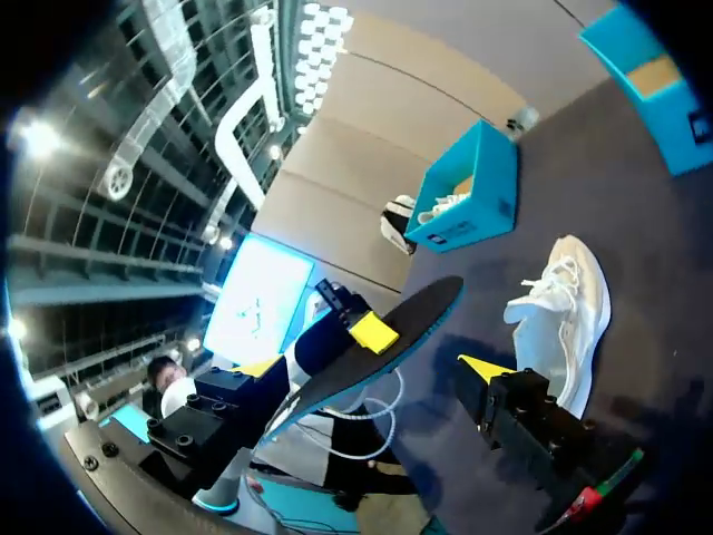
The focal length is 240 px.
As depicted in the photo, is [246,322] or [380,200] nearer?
[246,322]

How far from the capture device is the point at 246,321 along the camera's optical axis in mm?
1648

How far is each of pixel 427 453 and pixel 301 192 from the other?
2.122 metres

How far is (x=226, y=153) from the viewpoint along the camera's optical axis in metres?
4.328

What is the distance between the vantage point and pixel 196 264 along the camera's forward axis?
5714 mm

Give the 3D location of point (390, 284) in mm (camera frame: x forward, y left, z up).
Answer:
(2183, -168, -98)

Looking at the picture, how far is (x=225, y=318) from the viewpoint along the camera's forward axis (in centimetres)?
159.4

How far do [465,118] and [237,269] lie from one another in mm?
2524

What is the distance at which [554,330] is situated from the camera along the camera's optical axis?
0.675 feet

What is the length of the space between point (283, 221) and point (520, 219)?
1927mm

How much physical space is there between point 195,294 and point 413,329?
7.956m

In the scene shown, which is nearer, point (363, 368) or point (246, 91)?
point (363, 368)

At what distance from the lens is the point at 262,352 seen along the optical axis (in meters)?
1.655

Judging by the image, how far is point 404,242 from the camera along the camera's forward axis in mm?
1951

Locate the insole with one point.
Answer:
(334, 386)

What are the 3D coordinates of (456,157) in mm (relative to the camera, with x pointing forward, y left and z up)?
(688, -283, 394)

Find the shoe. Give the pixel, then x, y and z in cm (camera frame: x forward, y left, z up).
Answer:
(564, 302), at (19.5, -21.3, -3.1)

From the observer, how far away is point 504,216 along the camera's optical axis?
466 mm

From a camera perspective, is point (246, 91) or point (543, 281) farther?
point (246, 91)
